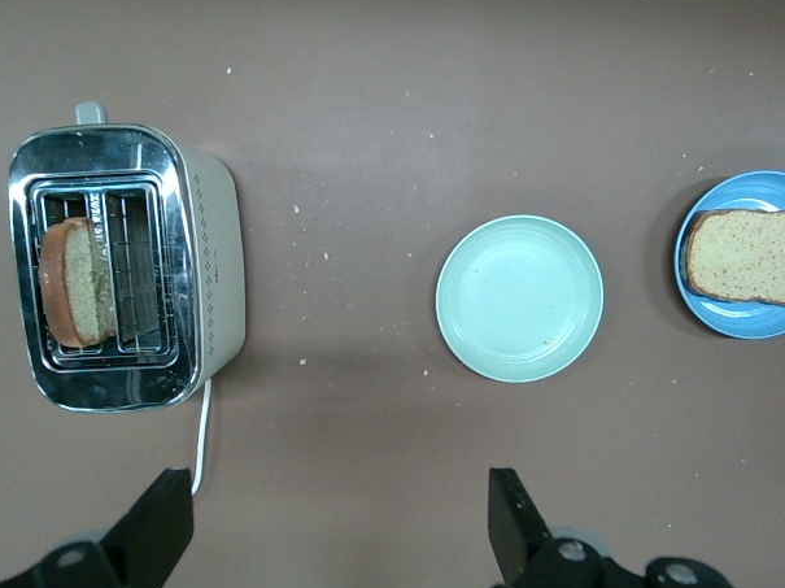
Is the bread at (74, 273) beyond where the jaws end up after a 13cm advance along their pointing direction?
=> yes
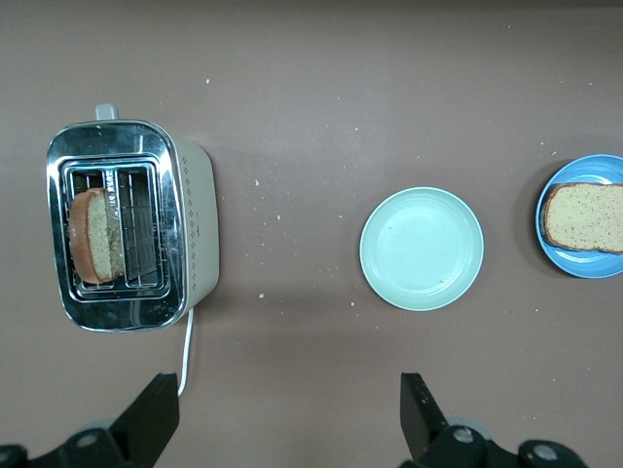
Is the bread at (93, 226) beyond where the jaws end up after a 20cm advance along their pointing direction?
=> yes
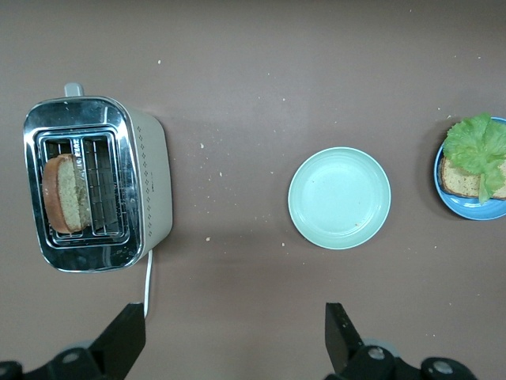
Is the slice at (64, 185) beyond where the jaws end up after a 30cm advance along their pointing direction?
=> no
